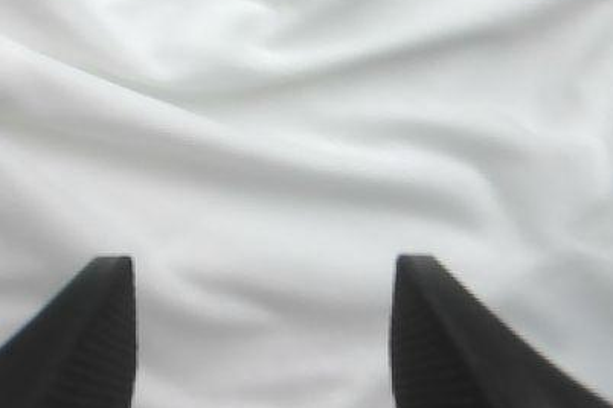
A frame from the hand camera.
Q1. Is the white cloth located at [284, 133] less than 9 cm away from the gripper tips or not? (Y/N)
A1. N.

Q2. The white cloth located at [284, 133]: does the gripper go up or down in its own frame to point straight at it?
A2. Down.

